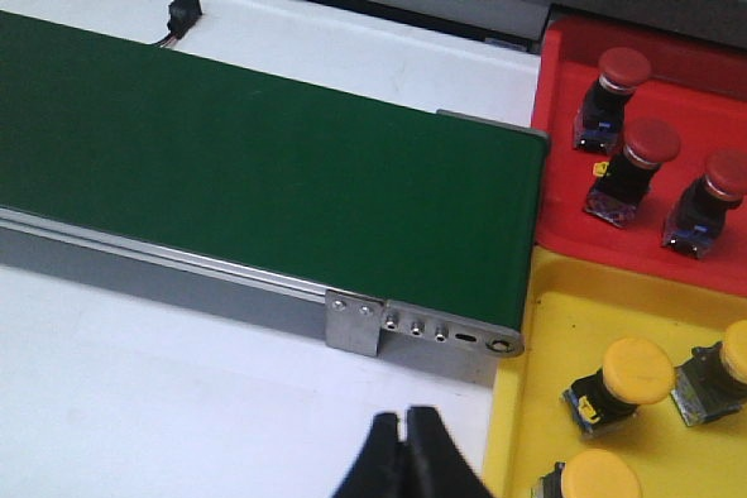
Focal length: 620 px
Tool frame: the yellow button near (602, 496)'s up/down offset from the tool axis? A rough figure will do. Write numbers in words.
Twelve centimetres down
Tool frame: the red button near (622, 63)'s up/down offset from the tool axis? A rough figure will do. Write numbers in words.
Six centimetres up
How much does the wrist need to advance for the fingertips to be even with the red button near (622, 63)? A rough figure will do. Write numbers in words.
Thirty-eight centimetres
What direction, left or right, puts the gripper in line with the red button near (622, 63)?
Right
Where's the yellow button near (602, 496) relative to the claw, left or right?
Right
